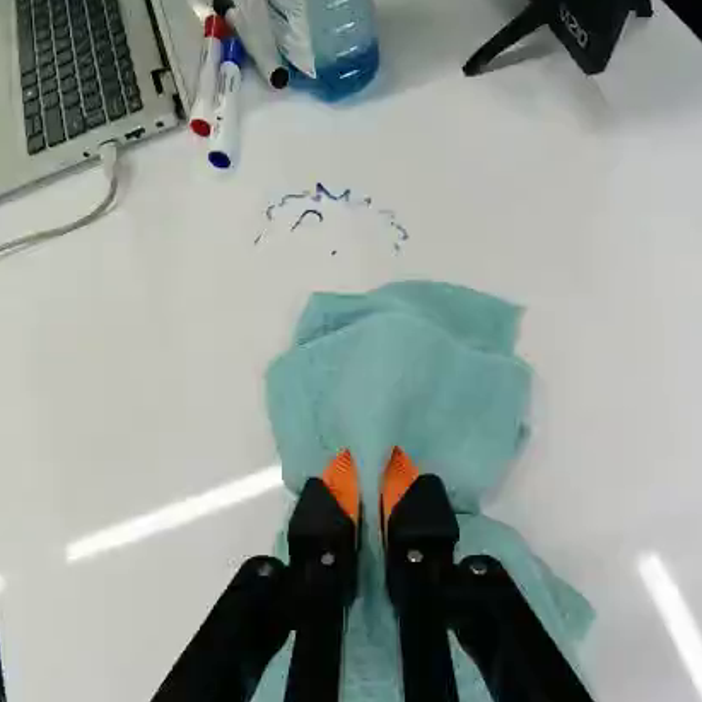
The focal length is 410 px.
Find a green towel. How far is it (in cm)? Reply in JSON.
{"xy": [405, 364], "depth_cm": 18.7}
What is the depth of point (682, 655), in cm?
19.8
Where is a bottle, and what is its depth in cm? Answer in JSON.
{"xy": [321, 5], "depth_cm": 25.5}
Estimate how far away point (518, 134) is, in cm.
29.3
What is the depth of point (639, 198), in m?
0.268
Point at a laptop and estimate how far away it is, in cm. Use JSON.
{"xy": [60, 62], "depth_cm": 34.8}
